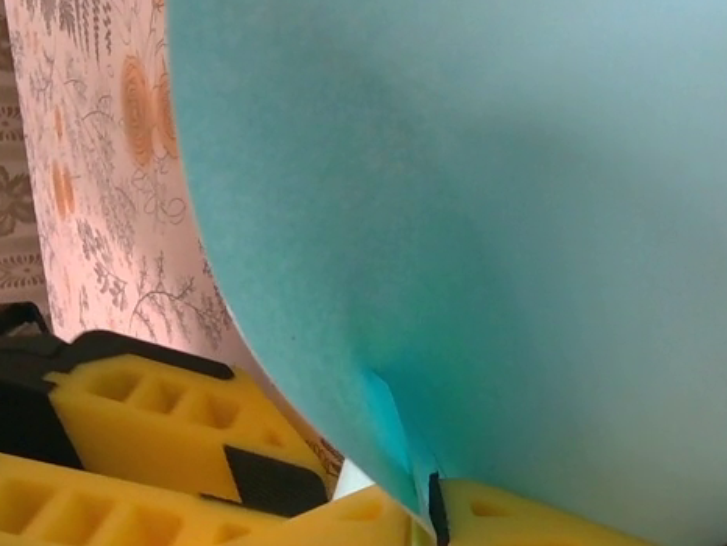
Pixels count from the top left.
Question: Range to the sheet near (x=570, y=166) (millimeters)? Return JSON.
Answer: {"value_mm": 65}

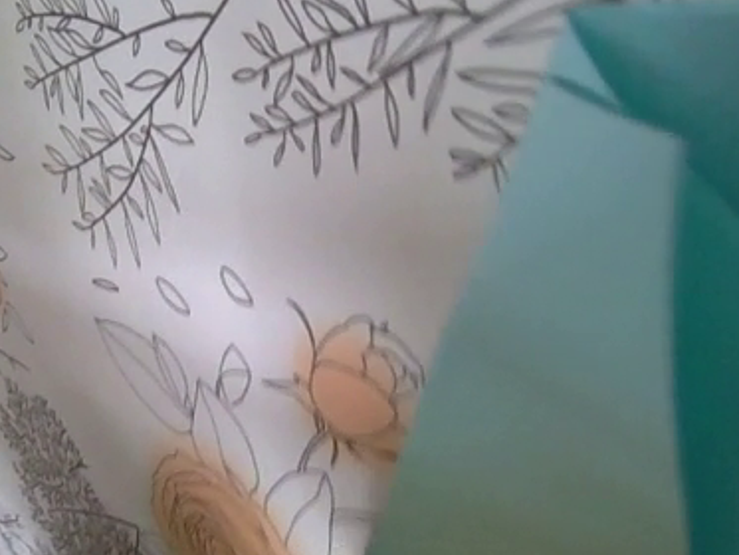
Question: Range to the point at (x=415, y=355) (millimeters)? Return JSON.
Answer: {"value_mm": 79}

